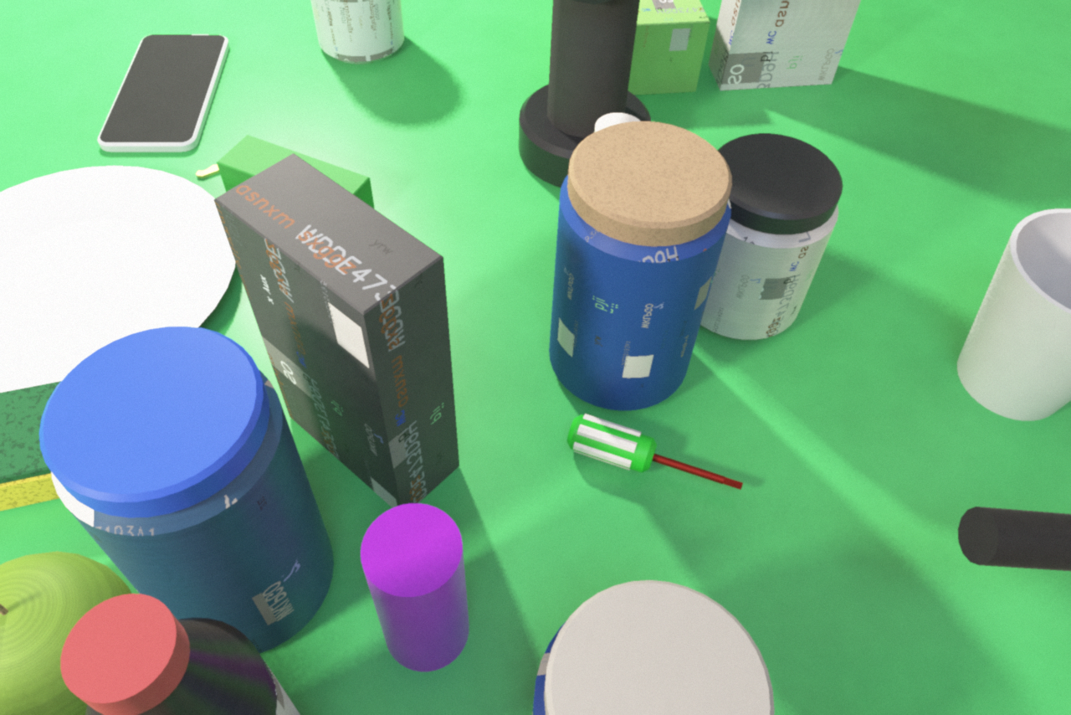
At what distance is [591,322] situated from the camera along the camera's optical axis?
1.428ft

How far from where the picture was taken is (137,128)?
625mm

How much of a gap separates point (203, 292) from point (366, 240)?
0.744 ft

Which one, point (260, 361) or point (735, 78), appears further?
point (735, 78)

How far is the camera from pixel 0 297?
526mm

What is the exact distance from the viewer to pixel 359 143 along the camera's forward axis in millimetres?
635

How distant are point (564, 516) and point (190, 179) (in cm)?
37.1

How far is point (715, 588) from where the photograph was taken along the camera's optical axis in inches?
16.80

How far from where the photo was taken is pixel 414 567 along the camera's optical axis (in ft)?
1.10

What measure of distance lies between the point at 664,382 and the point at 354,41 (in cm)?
39.9

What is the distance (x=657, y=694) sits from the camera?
0.30 meters

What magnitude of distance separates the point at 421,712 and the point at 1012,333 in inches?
14.20

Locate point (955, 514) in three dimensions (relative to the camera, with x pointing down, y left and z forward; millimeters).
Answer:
(85, -227, 457)

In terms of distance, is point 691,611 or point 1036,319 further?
point 1036,319

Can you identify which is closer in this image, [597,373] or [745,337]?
[597,373]

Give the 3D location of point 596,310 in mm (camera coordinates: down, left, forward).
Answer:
(-24, -31, 426)

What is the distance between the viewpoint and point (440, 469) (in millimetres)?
448
